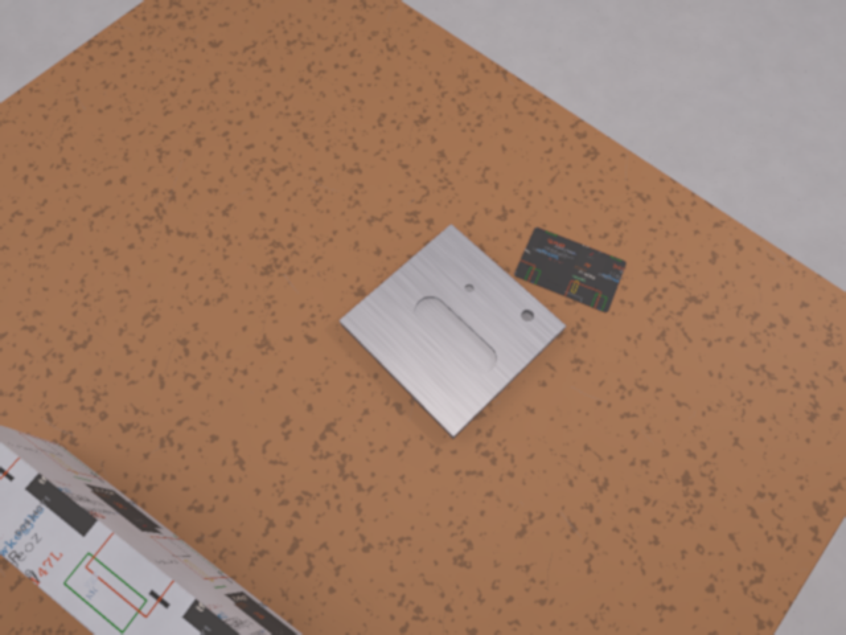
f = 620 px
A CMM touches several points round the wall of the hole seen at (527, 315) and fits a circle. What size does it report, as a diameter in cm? about 1.1 cm
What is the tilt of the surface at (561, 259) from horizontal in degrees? about 0°
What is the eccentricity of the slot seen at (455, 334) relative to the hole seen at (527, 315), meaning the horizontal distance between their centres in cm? about 6.2 cm
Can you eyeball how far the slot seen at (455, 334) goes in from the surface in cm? about 0.4 cm
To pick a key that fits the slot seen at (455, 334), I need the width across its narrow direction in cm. about 2.7 cm
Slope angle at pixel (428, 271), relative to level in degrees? about 0°
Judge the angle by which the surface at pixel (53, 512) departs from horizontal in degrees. about 0°
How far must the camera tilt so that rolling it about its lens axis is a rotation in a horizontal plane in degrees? about 22°
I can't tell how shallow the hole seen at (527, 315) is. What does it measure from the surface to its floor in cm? about 0.8 cm
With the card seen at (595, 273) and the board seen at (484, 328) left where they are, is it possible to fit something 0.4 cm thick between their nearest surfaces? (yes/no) yes
